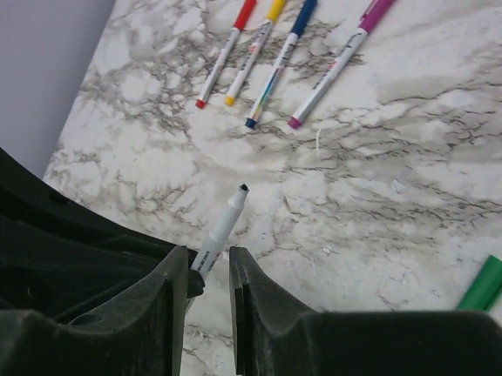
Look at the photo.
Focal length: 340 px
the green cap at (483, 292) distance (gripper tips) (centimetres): 16.2
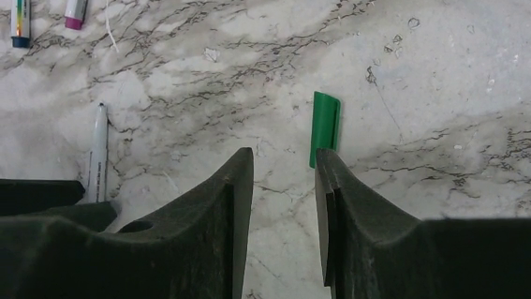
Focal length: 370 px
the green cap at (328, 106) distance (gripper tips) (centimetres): 5.8
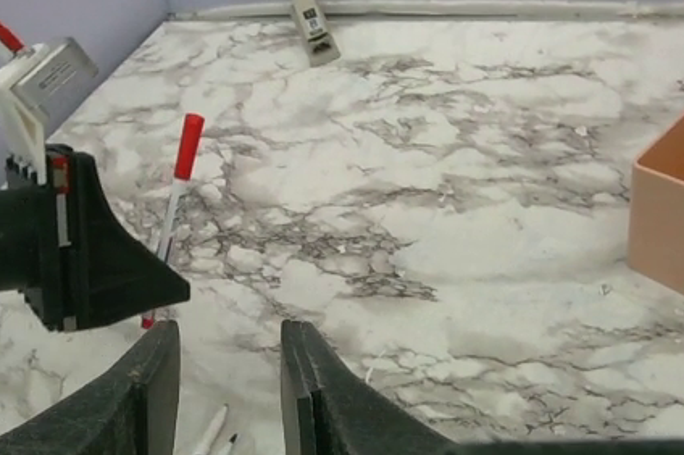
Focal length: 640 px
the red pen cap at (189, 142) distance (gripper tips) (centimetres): 26.6
